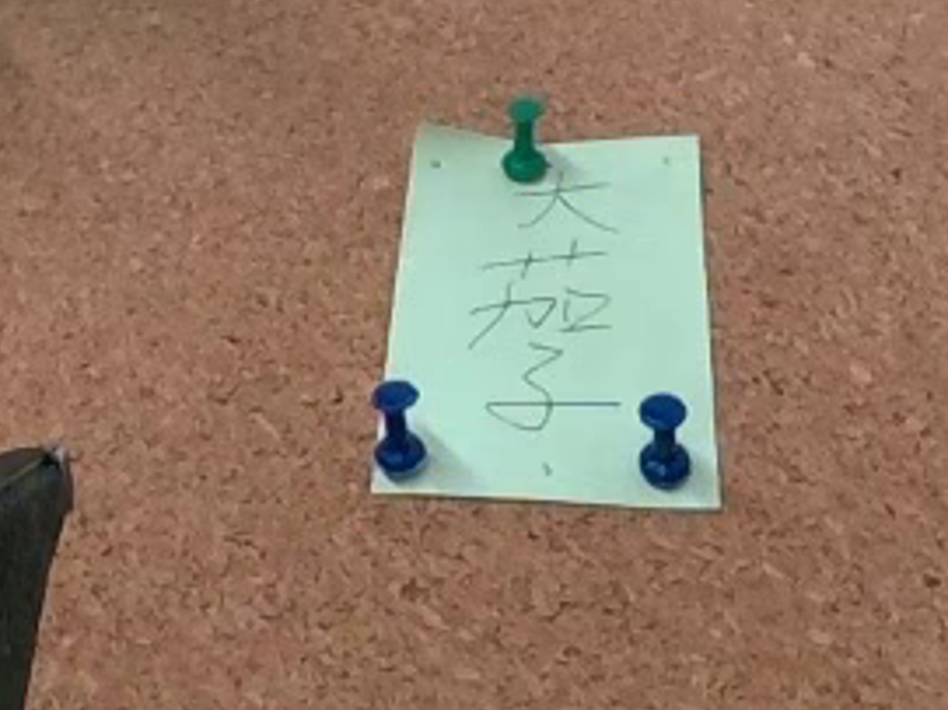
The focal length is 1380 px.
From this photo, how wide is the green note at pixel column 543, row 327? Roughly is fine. 5 cm, roughly.
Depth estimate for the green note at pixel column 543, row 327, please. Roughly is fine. Somewhere near 22 cm.
